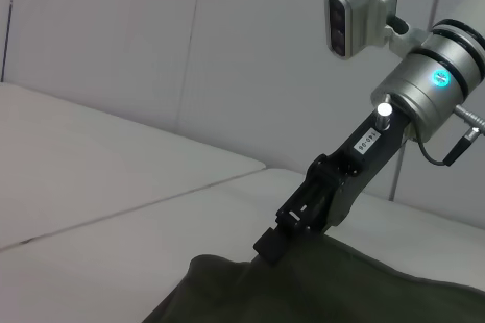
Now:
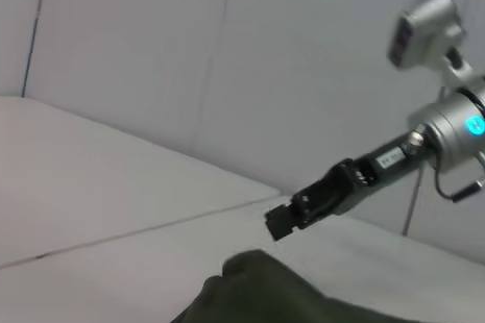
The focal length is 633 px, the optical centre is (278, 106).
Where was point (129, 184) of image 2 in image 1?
[114, 166]
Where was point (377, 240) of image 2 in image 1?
[363, 207]
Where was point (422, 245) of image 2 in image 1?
[409, 210]
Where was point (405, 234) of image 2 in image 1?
[392, 200]
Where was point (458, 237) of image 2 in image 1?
[443, 200]
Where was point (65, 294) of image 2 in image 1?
[50, 278]
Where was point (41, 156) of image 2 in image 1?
[22, 142]
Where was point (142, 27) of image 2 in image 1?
[119, 6]
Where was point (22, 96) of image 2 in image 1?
[1, 81]
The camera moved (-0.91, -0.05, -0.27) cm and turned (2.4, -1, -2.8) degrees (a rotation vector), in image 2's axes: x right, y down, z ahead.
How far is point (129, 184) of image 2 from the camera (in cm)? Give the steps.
Match in image 1: (114, 166)
Lens distortion: small
With the camera's turn undone = (114, 166) rotated by (-2.4, 1, 2.8) degrees = (122, 185)
Shift in x = 122 − 129 = -7 px, too small to triangulate
Estimated depth ≈ 78.8 cm
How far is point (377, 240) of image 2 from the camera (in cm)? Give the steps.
Match in image 1: (363, 207)
Lens distortion: small
With the camera's turn undone = (363, 207) rotated by (-2.4, 1, 2.8) degrees = (369, 239)
Shift in x = 369 − 377 = -8 px, too small to triangulate
Estimated depth ≈ 80.4 cm
